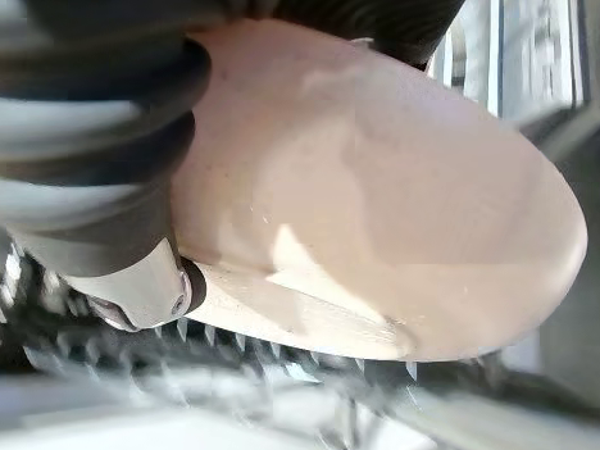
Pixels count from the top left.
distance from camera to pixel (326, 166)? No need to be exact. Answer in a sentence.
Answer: Relative to the camera, pixel (326, 166) sits at a depth of 94 mm.
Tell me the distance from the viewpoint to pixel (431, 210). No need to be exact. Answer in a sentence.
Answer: In this image, the depth of pixel (431, 210) is roughly 102 mm.
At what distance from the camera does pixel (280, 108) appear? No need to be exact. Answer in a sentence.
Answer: The distance from the camera to pixel (280, 108) is 87 mm.
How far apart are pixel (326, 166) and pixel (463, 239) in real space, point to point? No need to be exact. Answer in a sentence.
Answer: Taking depth into account, pixel (326, 166) and pixel (463, 239) are 40 mm apart.
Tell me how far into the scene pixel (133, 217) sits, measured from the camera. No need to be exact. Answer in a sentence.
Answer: Relative to the camera, pixel (133, 217) sits at a depth of 68 mm.
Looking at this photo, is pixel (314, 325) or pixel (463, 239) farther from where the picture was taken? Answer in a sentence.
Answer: Out of pixel (314, 325) and pixel (463, 239), the one further from the camera is pixel (314, 325).
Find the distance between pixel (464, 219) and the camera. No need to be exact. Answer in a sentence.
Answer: From the lens, pixel (464, 219) is about 103 mm away.
